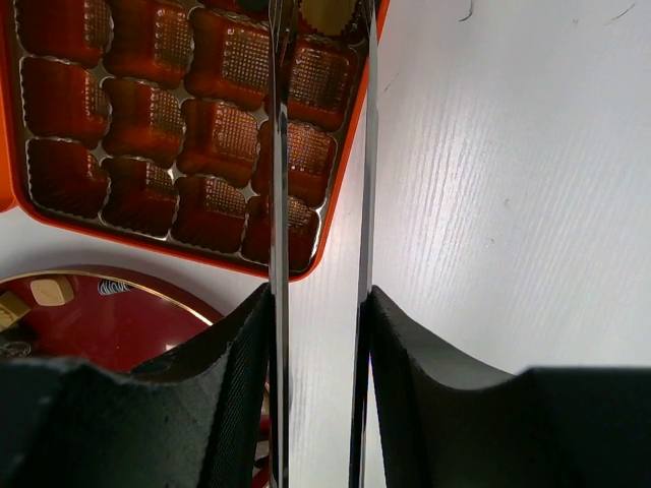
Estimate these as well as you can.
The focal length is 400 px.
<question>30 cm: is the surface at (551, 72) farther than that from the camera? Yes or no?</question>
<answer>no</answer>
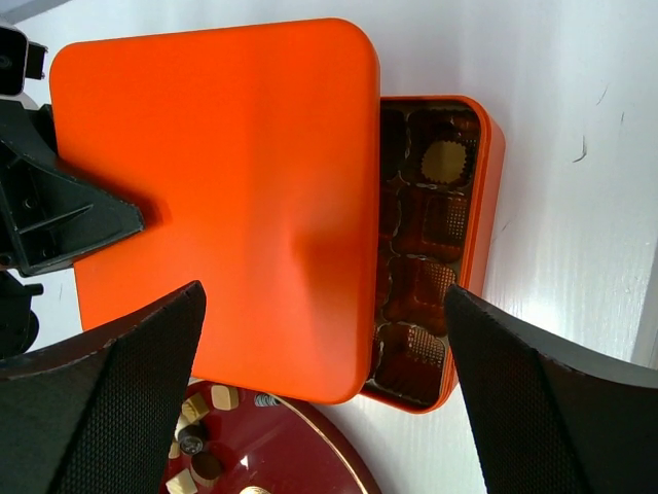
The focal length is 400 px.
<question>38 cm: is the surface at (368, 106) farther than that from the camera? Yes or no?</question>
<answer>no</answer>
